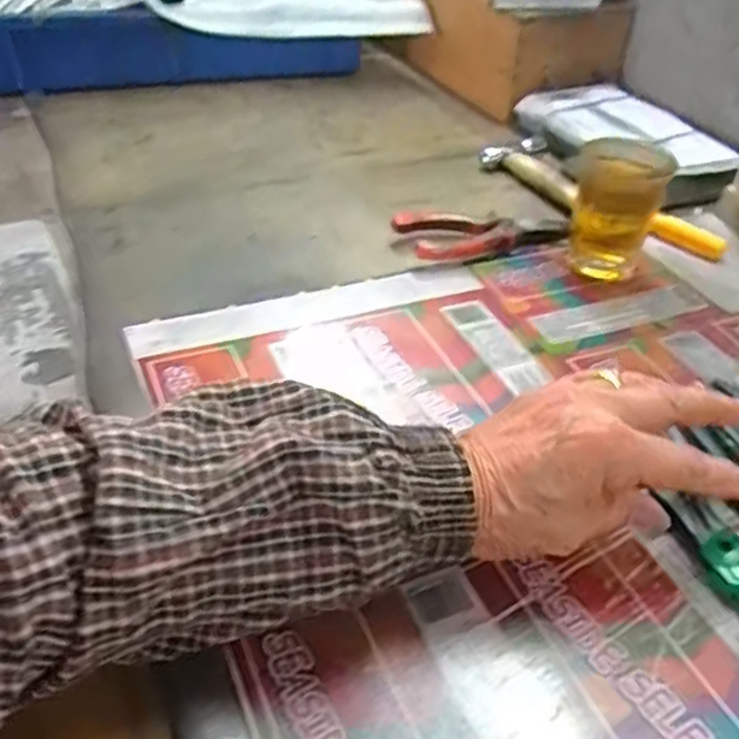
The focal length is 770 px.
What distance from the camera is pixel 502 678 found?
298 mm

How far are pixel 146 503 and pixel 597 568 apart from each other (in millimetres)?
201

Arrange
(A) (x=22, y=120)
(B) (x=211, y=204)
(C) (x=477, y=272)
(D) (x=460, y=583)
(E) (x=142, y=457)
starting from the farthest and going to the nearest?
(A) (x=22, y=120) > (B) (x=211, y=204) > (C) (x=477, y=272) > (D) (x=460, y=583) > (E) (x=142, y=457)

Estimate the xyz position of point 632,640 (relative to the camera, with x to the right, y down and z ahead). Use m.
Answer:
(0.107, 0.110, 0.313)

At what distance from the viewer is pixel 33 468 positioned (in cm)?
25.0

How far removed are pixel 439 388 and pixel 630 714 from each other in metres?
0.192

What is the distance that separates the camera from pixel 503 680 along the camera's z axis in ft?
0.974

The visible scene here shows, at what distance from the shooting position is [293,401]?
30.2 cm

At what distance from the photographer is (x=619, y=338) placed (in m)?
0.480

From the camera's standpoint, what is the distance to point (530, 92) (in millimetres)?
739

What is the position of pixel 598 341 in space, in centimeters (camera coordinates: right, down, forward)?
(14.3, -1.8, 47.9)

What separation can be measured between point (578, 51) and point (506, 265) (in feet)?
1.050

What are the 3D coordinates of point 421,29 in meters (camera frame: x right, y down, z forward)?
(0.058, -0.373, 0.845)

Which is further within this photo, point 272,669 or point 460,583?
point 460,583

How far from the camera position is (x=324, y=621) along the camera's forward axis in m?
0.308

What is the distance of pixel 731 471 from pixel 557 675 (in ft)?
0.364

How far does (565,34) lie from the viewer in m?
0.725

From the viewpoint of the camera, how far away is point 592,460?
29.7cm

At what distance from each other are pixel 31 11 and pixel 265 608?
688 mm

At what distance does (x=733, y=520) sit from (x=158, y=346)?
31.9 centimetres

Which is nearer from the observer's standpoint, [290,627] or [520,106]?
[290,627]

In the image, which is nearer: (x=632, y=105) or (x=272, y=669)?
(x=272, y=669)

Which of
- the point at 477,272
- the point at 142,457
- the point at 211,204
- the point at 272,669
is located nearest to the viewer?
the point at 142,457
